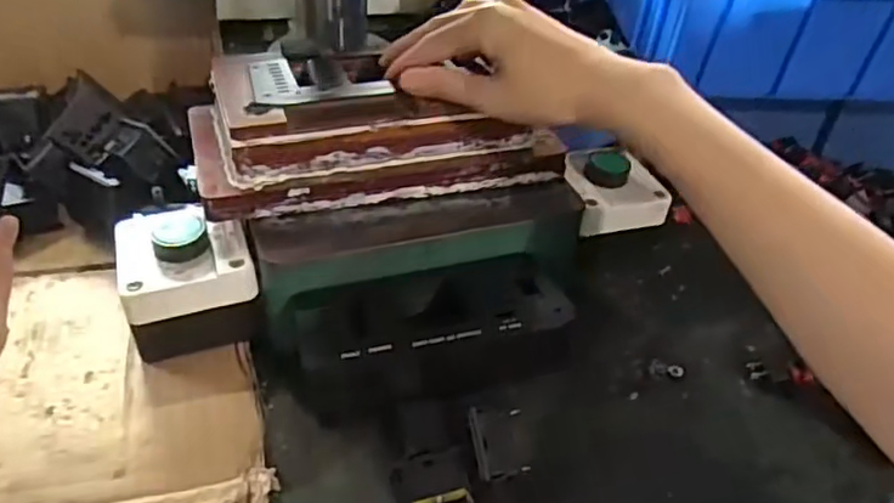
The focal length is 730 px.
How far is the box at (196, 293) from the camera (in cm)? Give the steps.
Endpoints: (168, 209), (202, 350)
Actual span ≈ 8.2 cm
Span in the image = sqrt((202 - 168)^2 + (350 - 209)^2) = 145 px
Distance from the camera = focal length * actual span / span in the image = 730 * 8.2 / 145 = 41.3 cm
